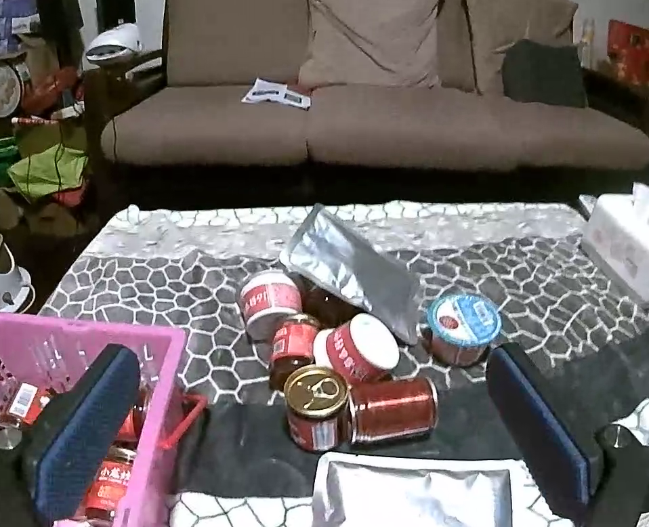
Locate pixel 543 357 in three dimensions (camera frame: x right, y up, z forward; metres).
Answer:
(0.238, -0.107, 0.407)

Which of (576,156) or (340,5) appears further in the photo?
(340,5)

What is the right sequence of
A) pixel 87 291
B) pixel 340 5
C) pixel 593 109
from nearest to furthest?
pixel 87 291 < pixel 340 5 < pixel 593 109

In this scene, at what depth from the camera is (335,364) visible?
35.7 cm

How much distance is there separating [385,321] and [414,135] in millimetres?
809

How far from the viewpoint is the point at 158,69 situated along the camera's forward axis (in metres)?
1.495

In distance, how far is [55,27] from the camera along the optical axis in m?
1.288

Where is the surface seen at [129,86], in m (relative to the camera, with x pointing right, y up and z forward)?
(-0.654, 0.582, 1.202)

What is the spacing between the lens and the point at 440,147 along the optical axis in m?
1.103

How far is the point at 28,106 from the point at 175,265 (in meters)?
1.292

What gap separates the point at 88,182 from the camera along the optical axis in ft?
4.077

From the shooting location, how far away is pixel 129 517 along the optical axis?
184 millimetres

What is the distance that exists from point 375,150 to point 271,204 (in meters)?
0.338

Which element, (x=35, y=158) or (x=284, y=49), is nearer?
(x=35, y=158)

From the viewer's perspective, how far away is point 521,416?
9.1 cm

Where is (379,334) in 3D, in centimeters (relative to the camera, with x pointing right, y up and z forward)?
(4.9, -6.4, 37.6)

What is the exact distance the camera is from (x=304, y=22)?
1.383 metres

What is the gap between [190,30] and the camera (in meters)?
1.415

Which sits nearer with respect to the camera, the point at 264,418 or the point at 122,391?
the point at 122,391

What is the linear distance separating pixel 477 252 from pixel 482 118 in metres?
0.795

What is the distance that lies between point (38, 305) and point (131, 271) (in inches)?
30.91

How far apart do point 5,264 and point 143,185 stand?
1.678ft

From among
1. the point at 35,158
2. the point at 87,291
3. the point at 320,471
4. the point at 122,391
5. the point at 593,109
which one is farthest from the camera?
the point at 593,109
